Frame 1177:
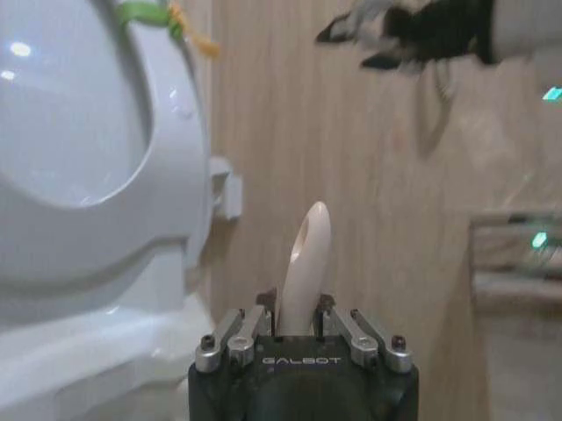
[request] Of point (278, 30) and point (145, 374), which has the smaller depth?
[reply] point (145, 374)
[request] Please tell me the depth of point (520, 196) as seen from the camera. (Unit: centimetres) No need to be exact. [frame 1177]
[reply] 47
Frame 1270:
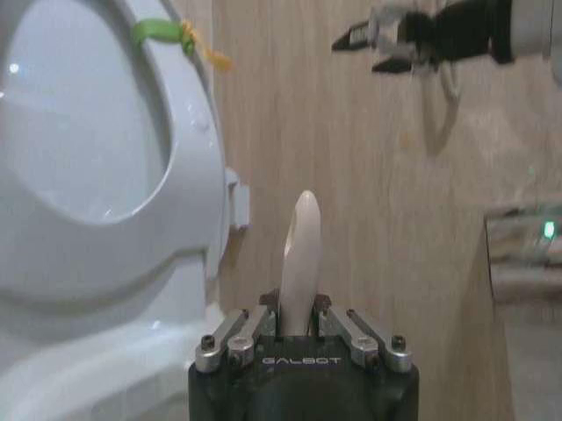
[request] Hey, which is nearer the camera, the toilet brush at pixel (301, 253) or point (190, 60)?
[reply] toilet brush at pixel (301, 253)
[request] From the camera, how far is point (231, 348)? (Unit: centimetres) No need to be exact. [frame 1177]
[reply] 12
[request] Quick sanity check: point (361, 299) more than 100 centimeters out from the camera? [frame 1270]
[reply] no
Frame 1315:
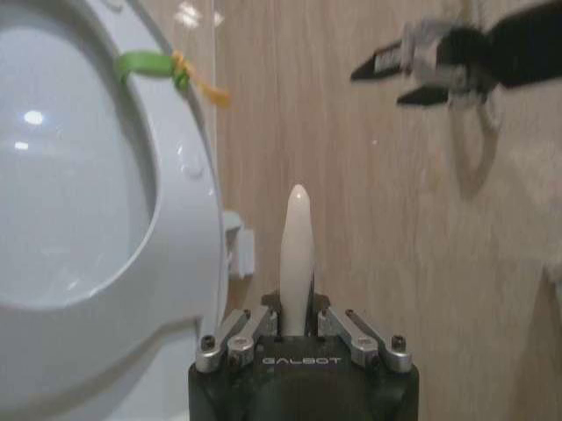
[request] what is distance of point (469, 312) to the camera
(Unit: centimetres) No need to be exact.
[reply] 47
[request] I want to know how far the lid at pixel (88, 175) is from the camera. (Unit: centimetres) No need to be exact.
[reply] 36
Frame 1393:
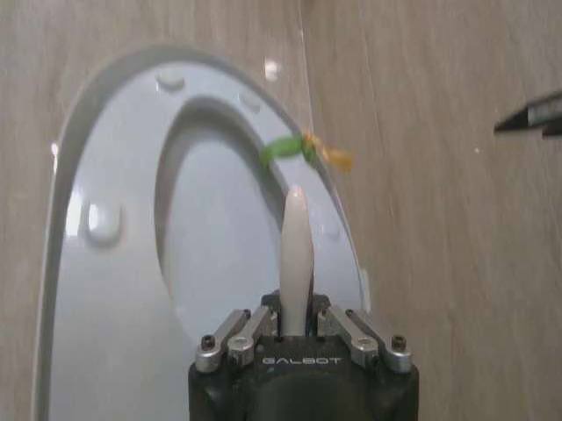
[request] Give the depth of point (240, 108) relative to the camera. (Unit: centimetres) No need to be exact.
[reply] 48
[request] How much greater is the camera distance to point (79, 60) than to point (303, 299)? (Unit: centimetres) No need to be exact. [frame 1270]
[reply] 23
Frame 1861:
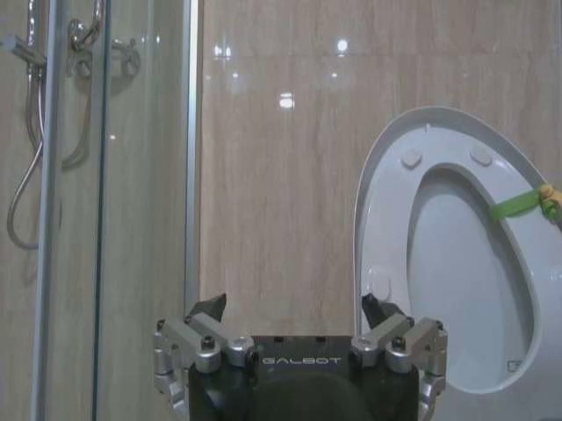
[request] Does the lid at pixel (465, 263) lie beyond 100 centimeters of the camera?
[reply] no
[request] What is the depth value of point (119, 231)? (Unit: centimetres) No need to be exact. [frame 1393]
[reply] 29
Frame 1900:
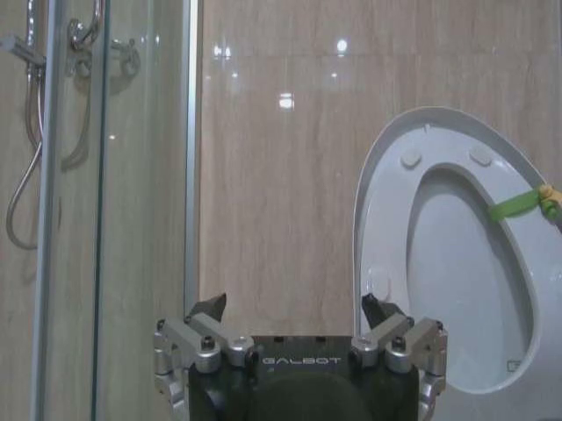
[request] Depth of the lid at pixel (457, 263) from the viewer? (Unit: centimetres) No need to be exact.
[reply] 55
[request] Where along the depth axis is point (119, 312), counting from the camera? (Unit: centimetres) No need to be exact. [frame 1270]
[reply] 37
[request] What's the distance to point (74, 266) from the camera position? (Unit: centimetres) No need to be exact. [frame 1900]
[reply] 43
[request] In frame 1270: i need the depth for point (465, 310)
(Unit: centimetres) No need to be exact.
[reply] 53
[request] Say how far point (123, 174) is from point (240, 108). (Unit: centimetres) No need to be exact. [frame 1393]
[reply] 22
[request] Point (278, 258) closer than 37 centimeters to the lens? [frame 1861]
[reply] no
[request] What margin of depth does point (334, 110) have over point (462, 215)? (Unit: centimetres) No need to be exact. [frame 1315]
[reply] 17
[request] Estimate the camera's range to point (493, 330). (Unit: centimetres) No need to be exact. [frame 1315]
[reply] 45
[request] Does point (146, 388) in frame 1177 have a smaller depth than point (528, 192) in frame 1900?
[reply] yes
